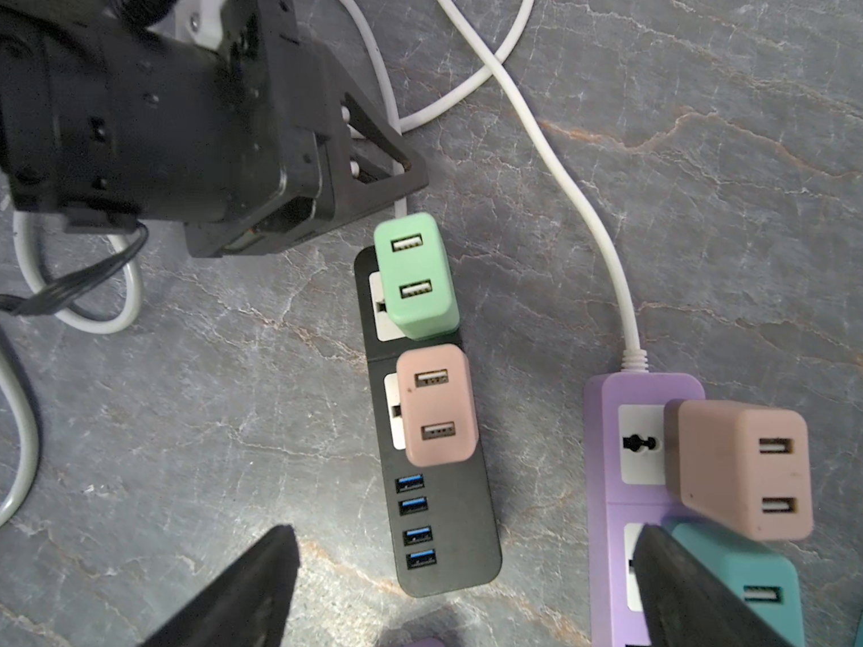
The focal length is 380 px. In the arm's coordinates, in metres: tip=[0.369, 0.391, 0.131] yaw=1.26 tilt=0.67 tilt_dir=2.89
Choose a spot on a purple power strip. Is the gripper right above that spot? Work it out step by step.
Purple power strip: at (624, 503)
Going straight down, the gripper lands at: (469, 484)
Gap right in the image: about 0.071 m
Gap up in the image: about -0.008 m
Image right, in the arm's axes = (cos(yaw), sin(yaw)) = (cos(1.26), sin(1.26)) = (0.306, 0.952)
Image up, in the arm's axes = (-sin(yaw), cos(yaw)) = (-0.952, 0.306)
Move = gap right * image right + gap up * image up = 0.071 * (0.306, 0.952) + (-0.008) * (-0.952, 0.306) = (0.029, 0.065) m
Goal = tip + move = (0.369, 0.391) + (0.029, 0.065) = (0.398, 0.456) m
Length of the move = sqrt(0.029^2 + 0.065^2) = 0.071 m
Lined up (within 0.02 m)? 0.071 >= 0.02, so no
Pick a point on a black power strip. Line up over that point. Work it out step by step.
Black power strip: at (445, 539)
Going straight down, the gripper lands at: (469, 484)
Gap right in the image: about -0.012 m
Gap up in the image: about -0.023 m
Image right, in the arm's axes = (cos(yaw), sin(yaw)) = (cos(1.26), sin(1.26)) = (0.306, 0.952)
Image up, in the arm's axes = (-sin(yaw), cos(yaw)) = (-0.952, 0.306)
Move = gap right * image right + gap up * image up = -0.012 * (0.306, 0.952) + (-0.023) * (-0.952, 0.306) = (0.018, -0.018) m
Goal = tip + move = (0.369, 0.391) + (0.018, -0.018) = (0.387, 0.373) m
Length of the move = sqrt(0.018^2 + (-0.018)^2) = 0.025 m
Already lined up (within 0.02 m)? 0.025 >= 0.02, so no
